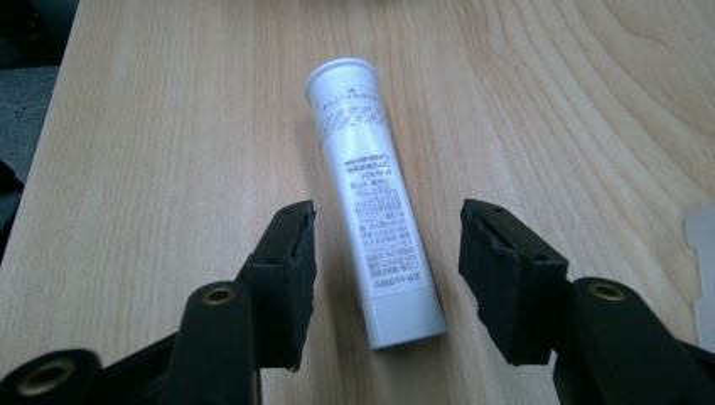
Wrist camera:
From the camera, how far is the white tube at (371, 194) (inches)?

About 4.1 in.

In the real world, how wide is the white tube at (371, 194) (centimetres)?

That'd be about 1.9 cm.

